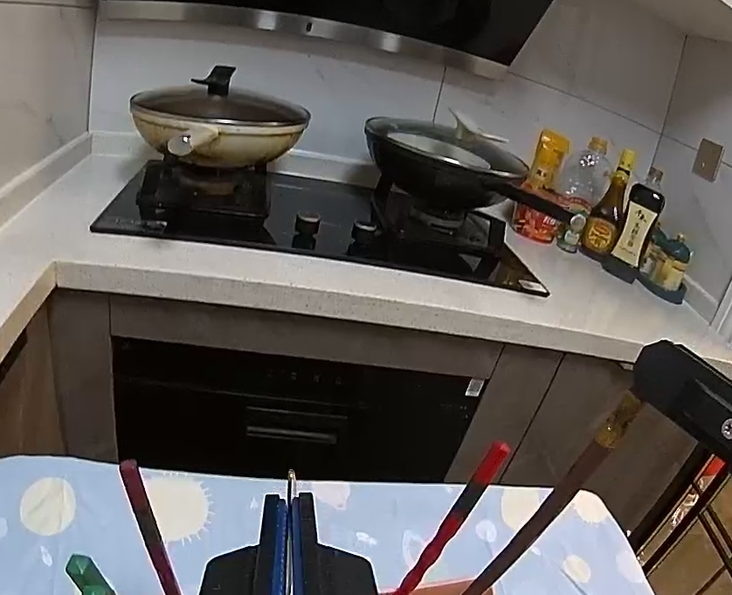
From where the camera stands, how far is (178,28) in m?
1.028

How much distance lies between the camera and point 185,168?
2.970ft

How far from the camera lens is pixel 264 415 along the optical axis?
827 millimetres

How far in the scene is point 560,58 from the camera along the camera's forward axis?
118.4cm

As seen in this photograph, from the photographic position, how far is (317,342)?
76.9 centimetres

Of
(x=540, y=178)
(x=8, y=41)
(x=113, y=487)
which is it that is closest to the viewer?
(x=113, y=487)

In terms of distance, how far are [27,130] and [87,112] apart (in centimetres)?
35.4

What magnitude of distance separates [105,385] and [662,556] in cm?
134.0

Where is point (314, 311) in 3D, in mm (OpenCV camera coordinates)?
(-69, 19, 731)

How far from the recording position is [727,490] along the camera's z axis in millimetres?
992

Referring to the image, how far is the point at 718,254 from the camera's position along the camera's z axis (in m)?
1.072

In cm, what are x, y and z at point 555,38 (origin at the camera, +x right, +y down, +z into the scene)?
(47.8, -64.3, 115.8)

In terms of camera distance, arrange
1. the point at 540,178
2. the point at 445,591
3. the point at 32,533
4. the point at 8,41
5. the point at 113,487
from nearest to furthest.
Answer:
the point at 445,591
the point at 32,533
the point at 113,487
the point at 8,41
the point at 540,178

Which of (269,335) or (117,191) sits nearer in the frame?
(269,335)

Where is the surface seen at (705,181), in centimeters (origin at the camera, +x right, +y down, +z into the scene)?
(85.4, -31.4, 113.1)

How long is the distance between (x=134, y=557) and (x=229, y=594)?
34.9cm

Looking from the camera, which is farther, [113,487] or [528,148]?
[528,148]

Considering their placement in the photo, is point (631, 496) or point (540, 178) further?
point (540, 178)

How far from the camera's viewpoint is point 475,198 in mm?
937

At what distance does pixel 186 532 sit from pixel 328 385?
17.36 inches

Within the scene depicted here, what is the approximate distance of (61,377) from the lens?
0.731 meters

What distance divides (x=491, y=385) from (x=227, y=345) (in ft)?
1.395

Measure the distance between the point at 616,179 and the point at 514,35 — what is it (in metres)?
0.402
